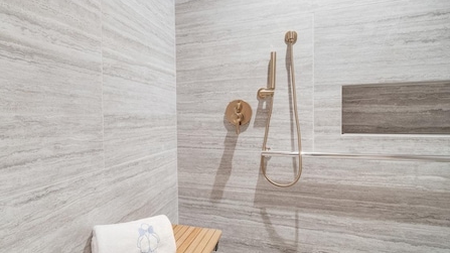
Prompt: Depth-wise, which is further back, the folded white towel @ (132, 248) or the handheld shower head @ (270, 79)?
Response: The handheld shower head.

Prompt: Give an estimate of the overall length of the handheld shower head @ (270, 79).
Response: 0.25 metres.

Prompt: For a 0.062 metres opening, is the handheld shower head @ (270, 79) narrow enough?
Response: Yes.

Prompt: If I drew a straight line from the handheld shower head @ (270, 79) to the folded white towel @ (132, 248), how long would it be?
Response: 1.05 metres.

